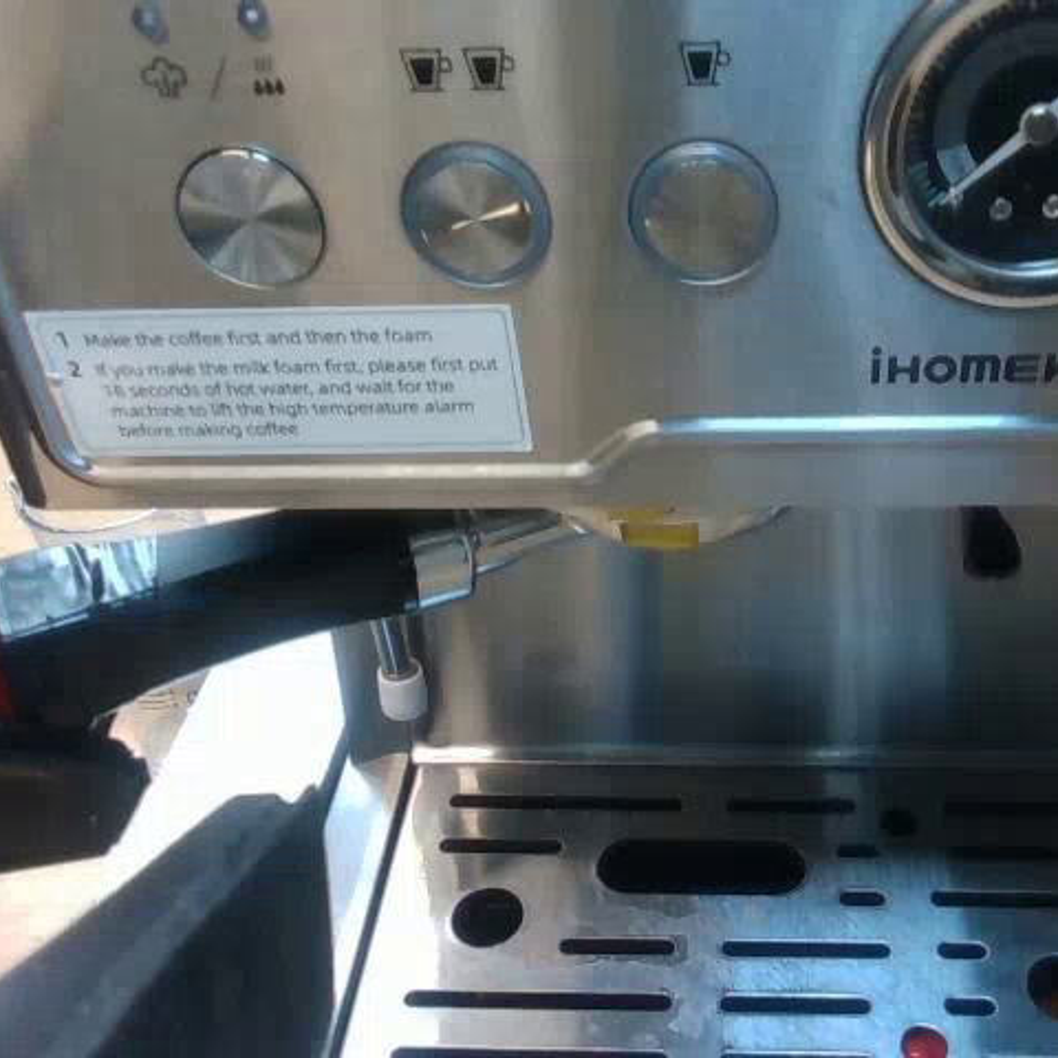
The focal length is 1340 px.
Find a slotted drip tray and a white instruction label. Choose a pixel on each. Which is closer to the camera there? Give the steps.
Slotted drip tray: pixel (688, 799), depth ≈ 38.6 cm
White instruction label: pixel (289, 382), depth ≈ 19.9 cm
Compare the depths: 19.9 < 38.6
Closer to the camera: white instruction label
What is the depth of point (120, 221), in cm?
18.4
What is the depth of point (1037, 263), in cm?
18.3
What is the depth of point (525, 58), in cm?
16.8
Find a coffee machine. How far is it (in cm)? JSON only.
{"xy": [688, 455], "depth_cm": 20.4}
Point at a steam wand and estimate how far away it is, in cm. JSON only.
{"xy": [400, 662], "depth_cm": 37.6}
